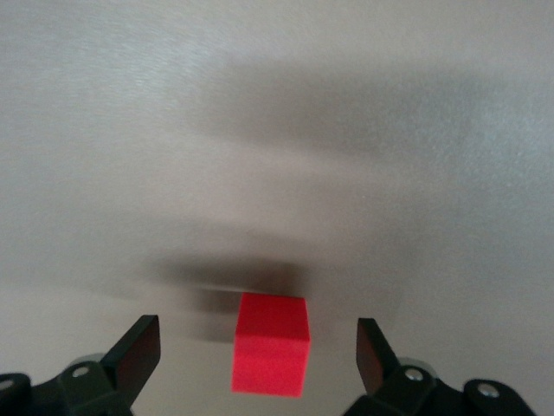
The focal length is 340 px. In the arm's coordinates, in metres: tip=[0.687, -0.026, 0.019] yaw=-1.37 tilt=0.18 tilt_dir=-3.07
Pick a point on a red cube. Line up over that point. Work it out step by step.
Red cube: pixel (273, 354)
Where the gripper would land: (258, 338)
Error right in the image ≈ 0.008 m
Error up in the image ≈ 0.001 m
Image right, in the arm's axes = (cos(yaw), sin(yaw)) = (cos(-1.37), sin(-1.37)) = (0.199, -0.980)
Image up, in the arm's axes = (-sin(yaw), cos(yaw)) = (0.980, 0.199)
Move = error right × image right + error up × image up = 0.008 × (0.199, -0.980) + 0.001 × (0.980, 0.199) = (0.003, -0.008) m
Goal = tip + move = (0.687, -0.026) + (0.003, -0.008) = (0.690, -0.034) m
Length of the move = √(0.003² + (-0.008)²) = 0.009 m
Lined up already (within 0.02 m)? 0.009 < 0.02, so yes
